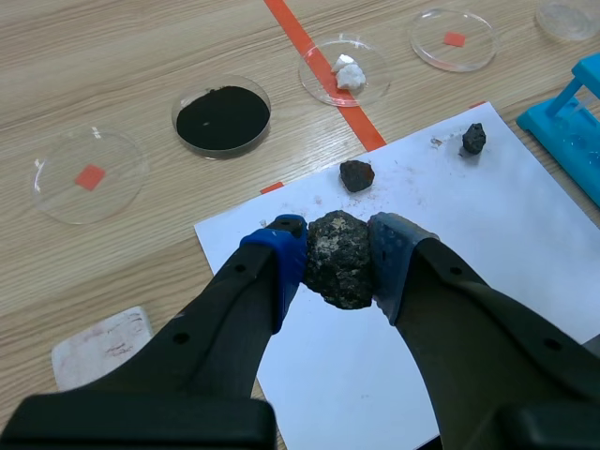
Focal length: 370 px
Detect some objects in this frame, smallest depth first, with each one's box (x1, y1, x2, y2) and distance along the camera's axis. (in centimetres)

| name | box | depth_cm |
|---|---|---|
| white paper sheet | [195, 104, 600, 450] | 24.2 |
| clear petri dish | [33, 127, 148, 224] | 29.9 |
| blue plastic stand | [517, 53, 600, 206] | 31.3 |
| black powder | [176, 86, 270, 150] | 32.5 |
| clear petri dish | [172, 75, 271, 159] | 32.6 |
| white rock | [336, 64, 366, 91] | 33.9 |
| white rock | [332, 54, 354, 73] | 34.6 |
| clear petri dish | [299, 33, 391, 107] | 35.3 |
| clear petri dish | [410, 8, 500, 72] | 38.1 |

